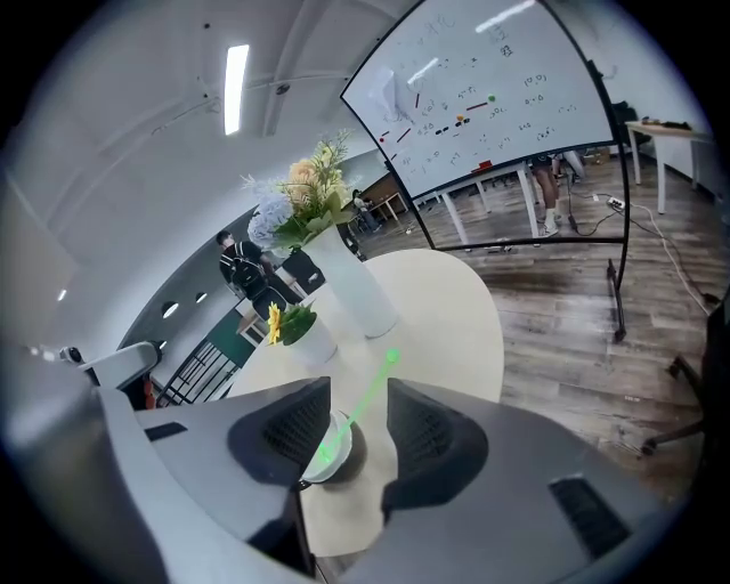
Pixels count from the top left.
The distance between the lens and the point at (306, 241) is 25.6 cm.
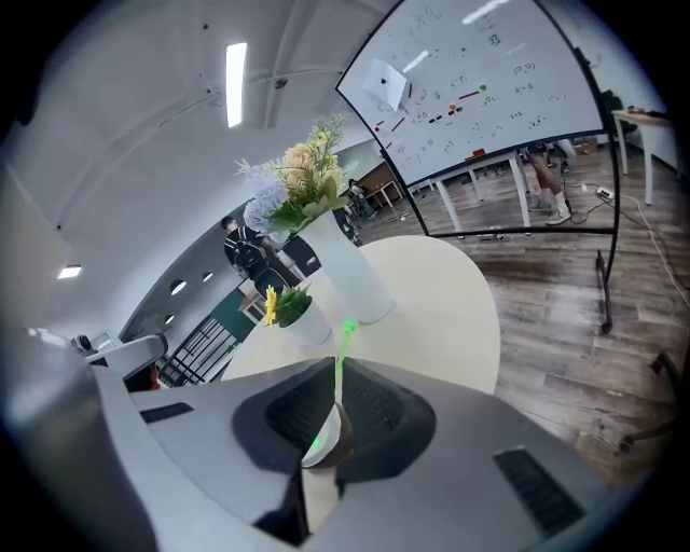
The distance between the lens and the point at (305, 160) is 17.2 cm.
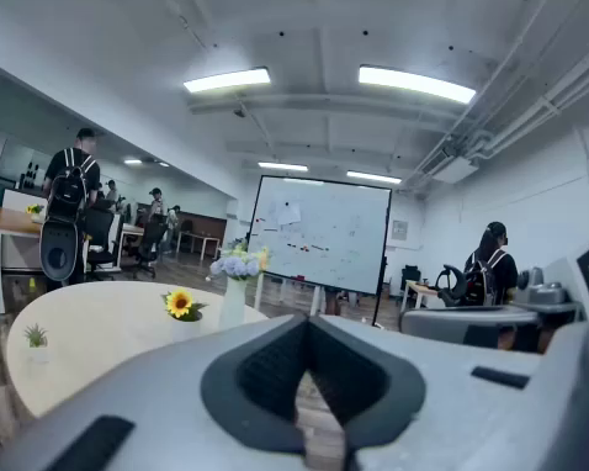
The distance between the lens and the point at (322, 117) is 295.6 cm.
